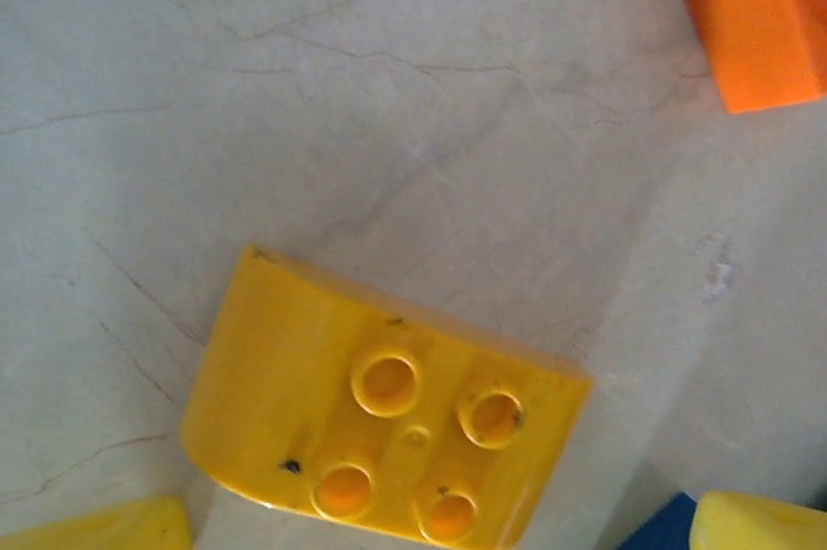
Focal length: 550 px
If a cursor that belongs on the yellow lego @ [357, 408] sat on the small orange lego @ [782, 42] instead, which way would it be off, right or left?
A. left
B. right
B. right
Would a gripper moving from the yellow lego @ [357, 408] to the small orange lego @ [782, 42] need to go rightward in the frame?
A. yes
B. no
A. yes
